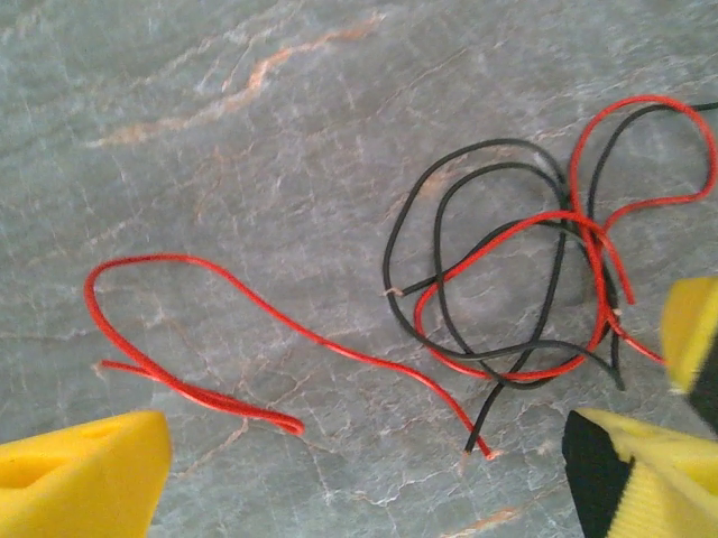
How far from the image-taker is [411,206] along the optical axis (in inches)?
9.19

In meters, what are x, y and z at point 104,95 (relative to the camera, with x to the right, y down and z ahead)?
(-0.137, -0.096, 0.240)

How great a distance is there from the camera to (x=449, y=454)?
0.21 metres

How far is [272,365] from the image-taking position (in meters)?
0.22

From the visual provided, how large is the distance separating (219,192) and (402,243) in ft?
0.33

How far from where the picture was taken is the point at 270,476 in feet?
0.68

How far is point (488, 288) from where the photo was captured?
0.23 metres

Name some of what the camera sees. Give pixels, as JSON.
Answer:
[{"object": "loose red strand", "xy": [292, 322]}]

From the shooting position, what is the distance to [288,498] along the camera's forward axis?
8.13 inches

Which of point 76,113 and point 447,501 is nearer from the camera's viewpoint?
point 447,501

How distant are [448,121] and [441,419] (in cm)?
15.8

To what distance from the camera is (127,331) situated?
0.22 m

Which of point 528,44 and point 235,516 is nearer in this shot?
point 235,516

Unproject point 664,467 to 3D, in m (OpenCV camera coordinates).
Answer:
(0.047, 0.030, 0.066)

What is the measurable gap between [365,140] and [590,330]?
15.4cm

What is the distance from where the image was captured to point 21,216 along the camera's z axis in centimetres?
22.7

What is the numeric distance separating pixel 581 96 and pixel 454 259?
0.398ft

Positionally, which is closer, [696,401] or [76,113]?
[696,401]
